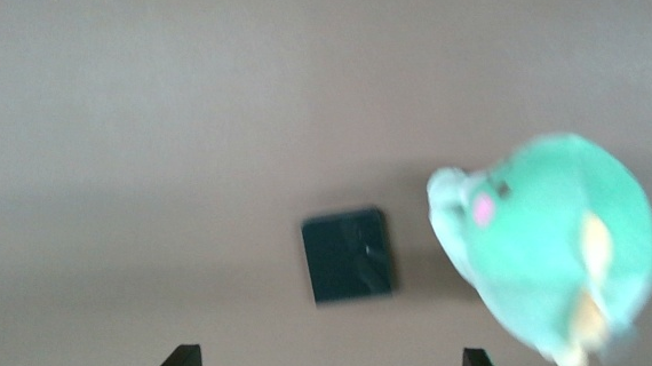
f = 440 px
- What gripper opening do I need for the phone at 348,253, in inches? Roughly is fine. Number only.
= 3
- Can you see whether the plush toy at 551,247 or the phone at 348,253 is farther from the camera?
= phone
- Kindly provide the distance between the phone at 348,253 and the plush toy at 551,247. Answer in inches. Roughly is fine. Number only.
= 8
